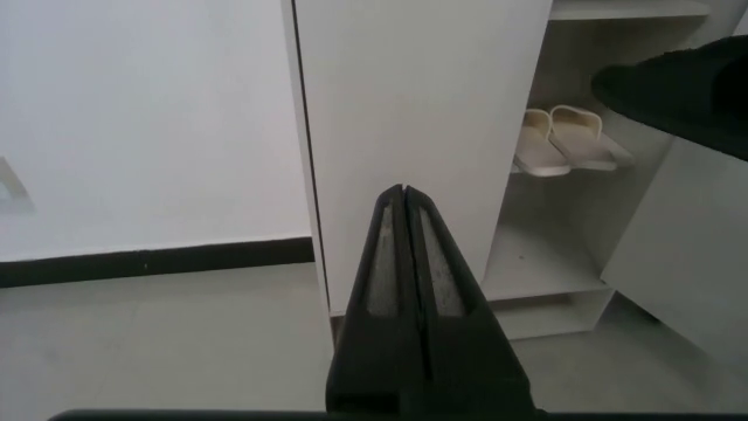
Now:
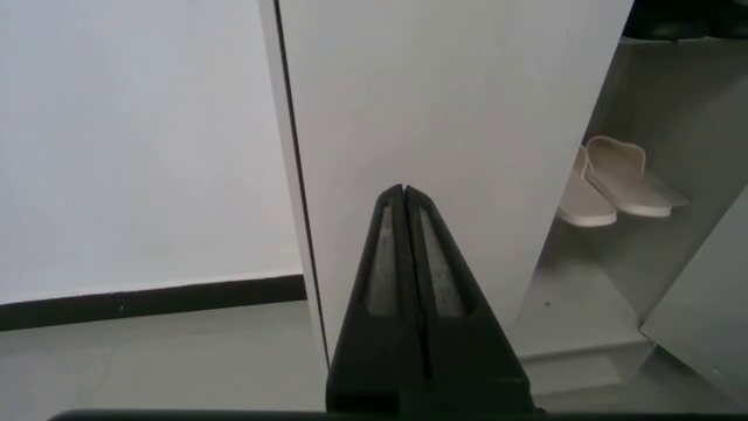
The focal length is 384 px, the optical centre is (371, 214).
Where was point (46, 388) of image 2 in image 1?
[83, 331]
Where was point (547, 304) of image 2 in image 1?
[521, 256]
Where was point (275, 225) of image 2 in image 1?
[283, 189]
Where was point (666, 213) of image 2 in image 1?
[613, 167]
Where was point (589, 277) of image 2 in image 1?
[559, 235]
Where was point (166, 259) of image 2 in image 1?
[187, 219]
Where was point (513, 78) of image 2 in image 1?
[471, 41]
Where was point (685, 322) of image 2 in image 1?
[633, 263]
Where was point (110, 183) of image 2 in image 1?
[142, 148]
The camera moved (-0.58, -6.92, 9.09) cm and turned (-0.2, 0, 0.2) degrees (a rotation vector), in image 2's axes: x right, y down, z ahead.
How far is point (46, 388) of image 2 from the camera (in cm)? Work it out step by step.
Match in image 1: (83, 331)
Lens distortion: small
With the camera's turn undone = (83, 331) rotated by (0.2, 0, -0.2) degrees = (84, 331)
Shift in y = 331 - 388 = -57 px
Pixels from centre = 331 - 214 = 117 px
Depth = (focal length * move down - pixels from centre * move ahead) / shift = (384 * (-6.92) - 117 * 9.09) / (-57) = (-2657.28 - 1063.53) / (-57) = -3720.81 / (-57) = 65.3 cm
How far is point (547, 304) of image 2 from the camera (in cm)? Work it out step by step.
Match in image 1: (521, 256)
Lens distortion: small
With the camera's turn undone = (521, 256) rotated by (0.2, 0, -0.2) degrees = (521, 254)
Shift in y = 254 - 304 = -50 px
Pixels from centre = 254 - 214 = 40 px
Depth = (focal length * move down - pixels from centre * move ahead) / shift = (384 * (-6.92) - 40 * 9.09) / (-50) = (-2657.28 - 363.6) / (-50) = -3020.88 / (-50) = 60.4 cm
